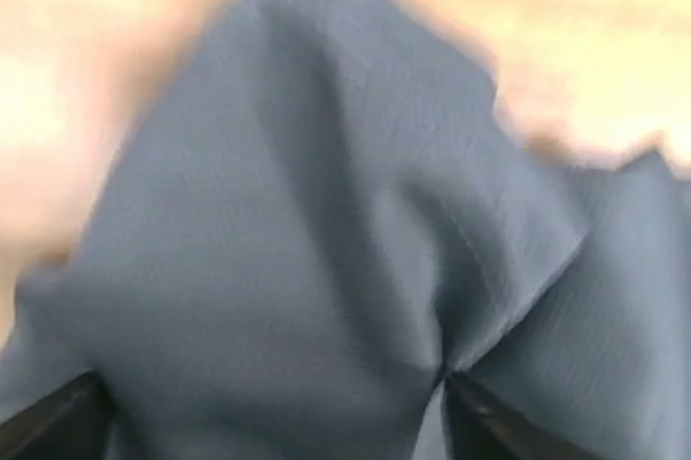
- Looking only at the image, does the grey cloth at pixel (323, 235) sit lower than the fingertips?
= no
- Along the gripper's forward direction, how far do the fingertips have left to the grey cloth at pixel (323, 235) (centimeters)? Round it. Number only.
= 2
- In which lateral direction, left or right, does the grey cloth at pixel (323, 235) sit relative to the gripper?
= right
